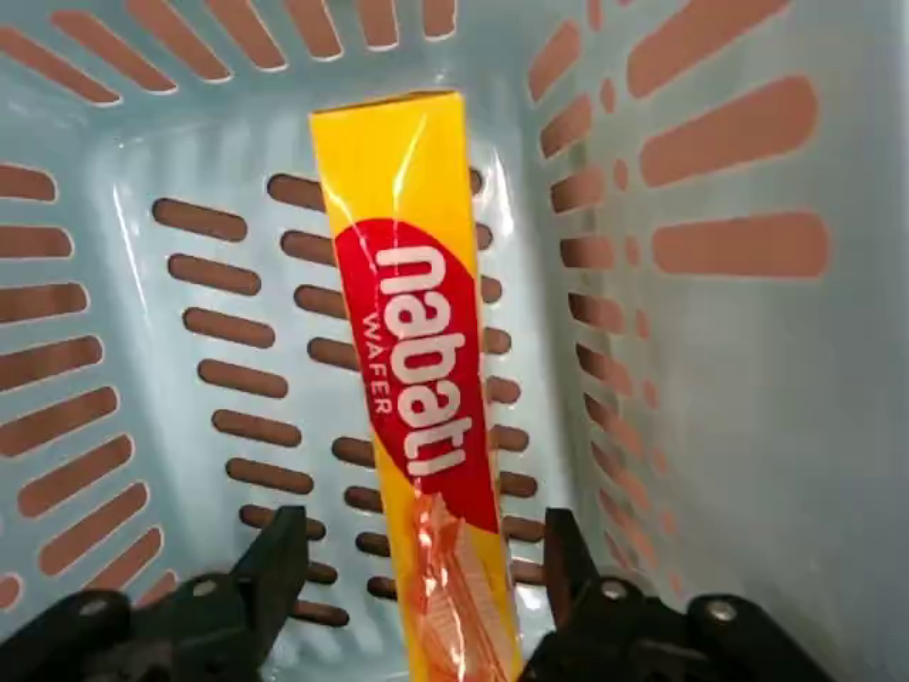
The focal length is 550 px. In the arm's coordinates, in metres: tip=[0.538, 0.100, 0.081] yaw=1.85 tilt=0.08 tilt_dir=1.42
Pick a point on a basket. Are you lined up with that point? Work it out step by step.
Basket: pixel (689, 164)
Where the gripper would land: (427, 527)
Offset right in the image ≈ 0.051 m
Offset up in the image ≈ 0.092 m
Image right, in the arm's axes = (cos(yaw), sin(yaw)) = (cos(1.85), sin(1.85)) = (-0.276, 0.961)
Image up, in the arm's axes = (-sin(yaw), cos(yaw)) = (-0.961, -0.276)
Move = offset right × image right + offset up × image up = 0.051 × (-0.276, 0.961) + 0.092 × (-0.961, -0.276) = (-0.102, 0.024) m
Goal = tip + move = (0.538, 0.100) + (-0.102, 0.024) = (0.436, 0.124) m
Length of the move = √((-0.102)² + 0.024²) = 0.105 m
Lined up (within 0.02 m)? 0.105 ≥ 0.02, so no
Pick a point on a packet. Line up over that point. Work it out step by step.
Packet: pixel (392, 155)
Where the gripper would land: (427, 527)
Offset right in the image ≈ -0.006 m
Offset up in the image ≈ 0.098 m
Image right, in the arm's axes = (cos(yaw), sin(yaw)) = (cos(1.85), sin(1.85)) = (-0.276, 0.961)
Image up, in the arm's axes = (-sin(yaw), cos(yaw)) = (-0.961, -0.276)
Move = offset right × image right + offset up × image up = -0.006 × (-0.276, 0.961) + 0.098 × (-0.961, -0.276) = (-0.093, -0.033) m
Goal = tip + move = (0.538, 0.100) + (-0.093, -0.033) = (0.445, 0.067) m
Length of the move = √((-0.093)² + (-0.033)²) = 0.099 m
Lined up before moving (within 0.02 m)? 0.099 ≥ 0.02, so no
